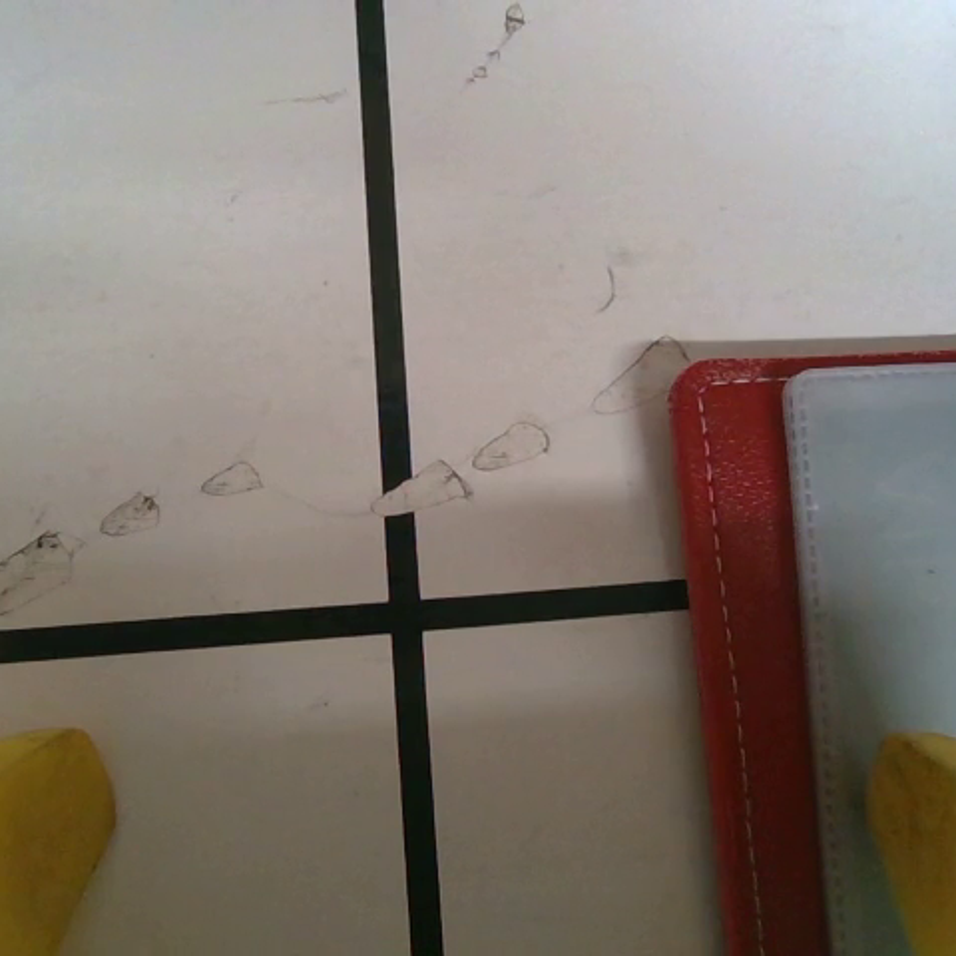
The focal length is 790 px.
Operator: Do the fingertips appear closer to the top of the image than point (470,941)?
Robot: Yes.
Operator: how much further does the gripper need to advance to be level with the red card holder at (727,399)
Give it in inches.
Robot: 1.0 in.
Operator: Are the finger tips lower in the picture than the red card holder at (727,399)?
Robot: Yes.
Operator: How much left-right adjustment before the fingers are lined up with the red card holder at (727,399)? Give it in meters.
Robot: Right: 0.031 m.
